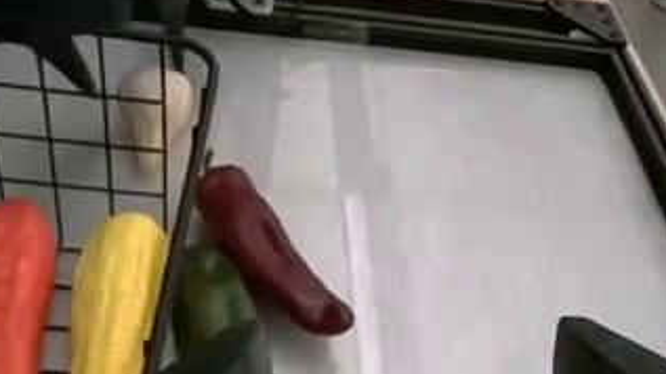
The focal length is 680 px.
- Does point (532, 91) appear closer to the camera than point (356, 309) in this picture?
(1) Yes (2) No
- 2
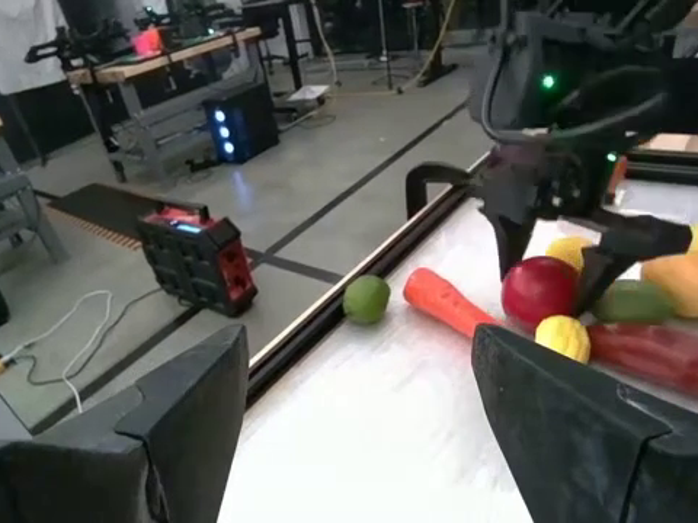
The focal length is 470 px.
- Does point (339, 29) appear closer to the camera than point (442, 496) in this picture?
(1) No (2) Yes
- 1
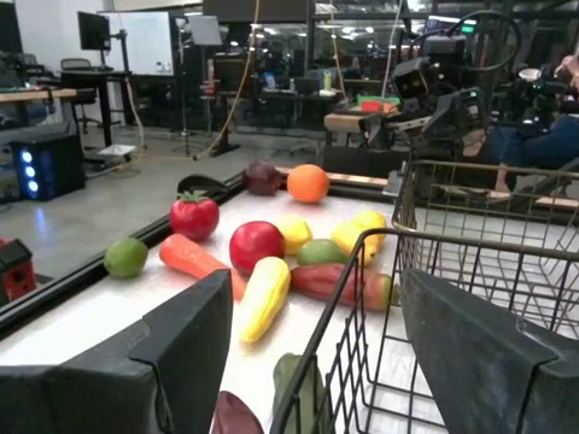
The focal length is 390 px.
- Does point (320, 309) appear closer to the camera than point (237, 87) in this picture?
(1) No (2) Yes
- 2
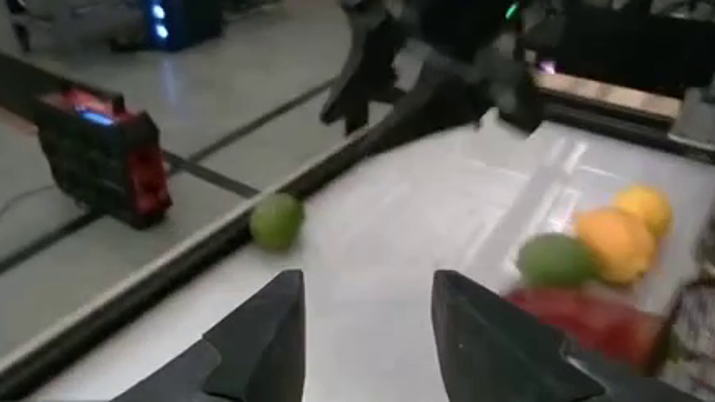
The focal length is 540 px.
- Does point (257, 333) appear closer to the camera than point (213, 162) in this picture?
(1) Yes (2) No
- 1
